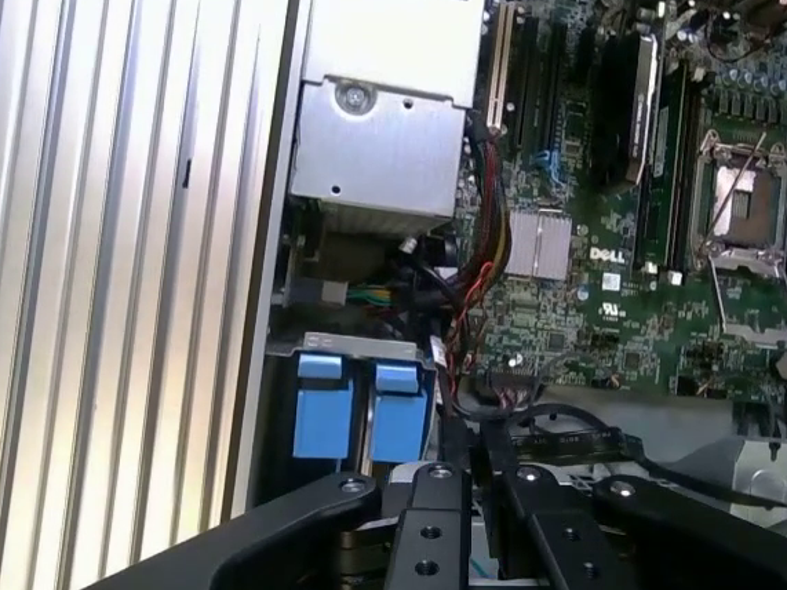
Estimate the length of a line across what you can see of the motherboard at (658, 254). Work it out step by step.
True size ≈ 24.3 cm
Edges: (655, 392), (665, 21)
Size in pixels = √((665 − 655)² + (392 − 21)²) = 371 px
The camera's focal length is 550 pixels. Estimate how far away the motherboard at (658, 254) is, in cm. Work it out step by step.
Distance from the camera = focal length × true size / size in pixels = 550 × 24.3 / 371 = 36.0 cm
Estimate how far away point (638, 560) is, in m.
0.102
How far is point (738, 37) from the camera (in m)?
0.392
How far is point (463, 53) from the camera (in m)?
0.211
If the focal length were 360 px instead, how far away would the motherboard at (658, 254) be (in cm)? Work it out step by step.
Distance from the camera = focal length × true size / size in pixels = 360 × 24.3 / 371 = 23.6 cm
